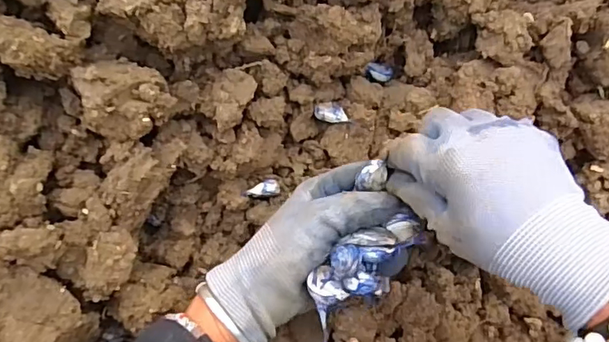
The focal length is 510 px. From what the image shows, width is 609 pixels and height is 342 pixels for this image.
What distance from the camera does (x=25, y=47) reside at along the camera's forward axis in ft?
0.94

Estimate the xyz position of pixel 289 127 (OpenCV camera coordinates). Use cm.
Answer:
(-1.2, -3.5, 41.8)

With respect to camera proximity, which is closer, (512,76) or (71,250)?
(71,250)

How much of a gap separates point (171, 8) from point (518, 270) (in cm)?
24.7

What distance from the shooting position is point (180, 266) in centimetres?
39.5

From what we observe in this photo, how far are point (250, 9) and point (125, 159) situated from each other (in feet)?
0.53

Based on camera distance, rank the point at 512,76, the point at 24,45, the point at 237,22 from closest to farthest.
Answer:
the point at 24,45 < the point at 237,22 < the point at 512,76

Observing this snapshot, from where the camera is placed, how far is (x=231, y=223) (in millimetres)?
409

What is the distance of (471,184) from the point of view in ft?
0.84

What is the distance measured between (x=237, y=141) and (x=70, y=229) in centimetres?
12.4

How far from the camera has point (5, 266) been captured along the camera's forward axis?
1.051ft

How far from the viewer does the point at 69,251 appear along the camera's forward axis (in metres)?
0.33

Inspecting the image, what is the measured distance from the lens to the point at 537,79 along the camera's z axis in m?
0.44

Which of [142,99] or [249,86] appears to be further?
[249,86]

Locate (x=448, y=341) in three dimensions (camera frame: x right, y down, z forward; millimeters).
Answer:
(111, 131, 396)

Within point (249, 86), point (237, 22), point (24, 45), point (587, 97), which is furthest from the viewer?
point (587, 97)

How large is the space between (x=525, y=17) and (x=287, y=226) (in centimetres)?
28.1

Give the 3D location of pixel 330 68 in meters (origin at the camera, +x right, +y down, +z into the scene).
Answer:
(0.021, -0.080, 0.398)

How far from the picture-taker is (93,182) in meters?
0.34

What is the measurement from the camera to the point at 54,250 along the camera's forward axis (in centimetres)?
31.5

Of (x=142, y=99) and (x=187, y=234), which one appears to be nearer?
(x=142, y=99)

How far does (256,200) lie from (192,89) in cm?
10.6

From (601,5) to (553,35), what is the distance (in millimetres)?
65
